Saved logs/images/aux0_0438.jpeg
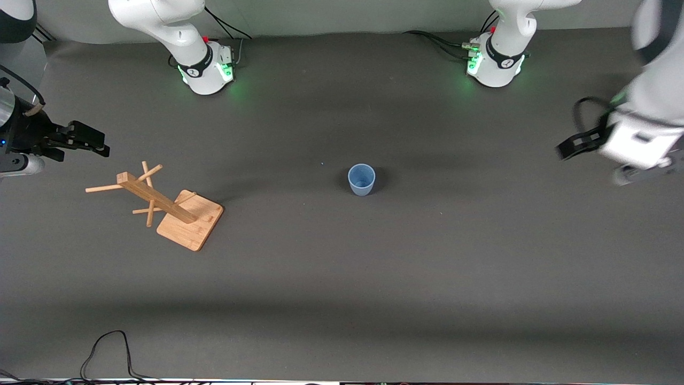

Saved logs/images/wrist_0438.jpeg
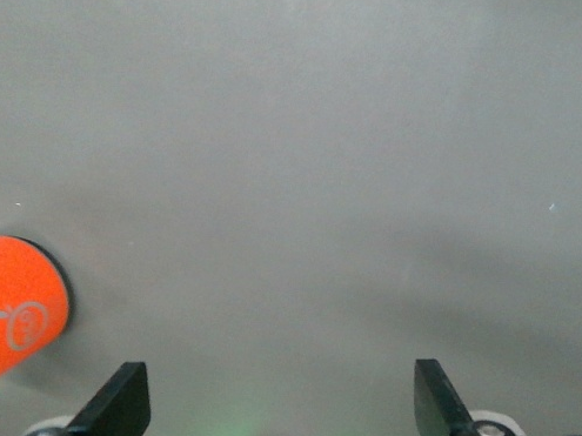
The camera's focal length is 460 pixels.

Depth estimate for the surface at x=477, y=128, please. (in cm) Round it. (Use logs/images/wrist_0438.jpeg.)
Approximately 50 centimetres.
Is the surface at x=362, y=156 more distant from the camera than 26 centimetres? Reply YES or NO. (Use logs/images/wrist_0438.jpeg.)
YES
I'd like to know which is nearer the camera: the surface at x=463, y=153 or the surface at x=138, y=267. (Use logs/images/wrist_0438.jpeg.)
Closer: the surface at x=463, y=153
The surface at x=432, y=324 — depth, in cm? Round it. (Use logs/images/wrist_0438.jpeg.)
Somewhere near 57 centimetres.
